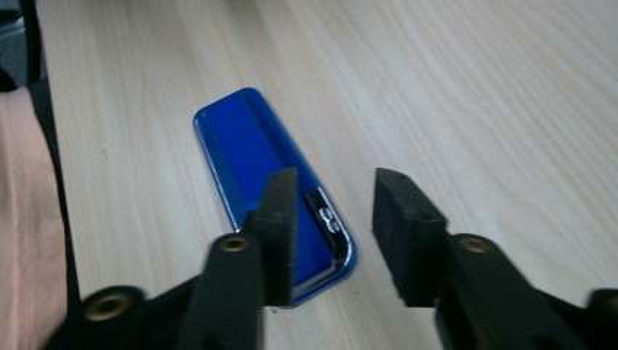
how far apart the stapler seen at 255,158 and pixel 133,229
88 mm
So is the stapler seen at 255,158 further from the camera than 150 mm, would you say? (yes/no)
yes
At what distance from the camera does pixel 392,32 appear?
230 mm
